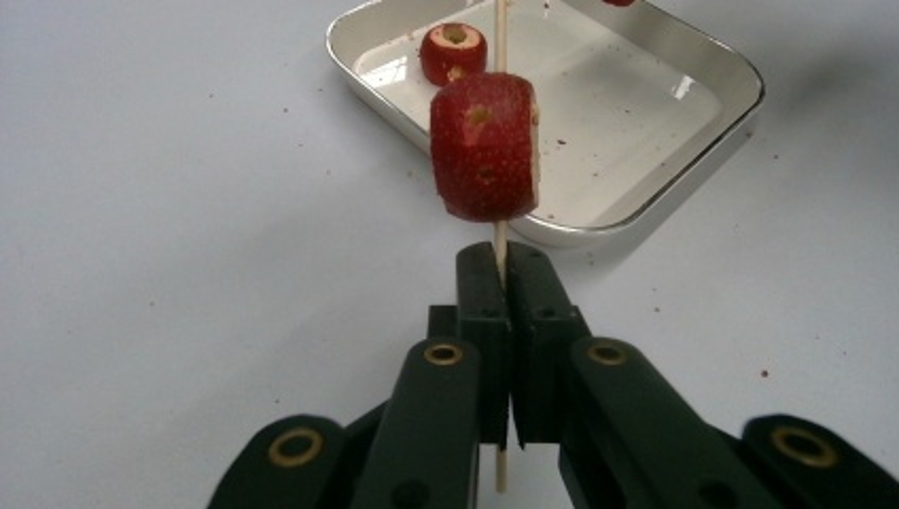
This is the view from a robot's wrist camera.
(1) If the robot must leave behind whichever item appears nearer the bottom of the photo, which of the cored red fruit located at [454, 43] or the red fruit chunk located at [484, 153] does it take?
Solution: the cored red fruit
(2) Suppose the image is mirrored across its horizontal midline. Is the small metal tray located at [649, 94] then right or left of centre?
Solution: right
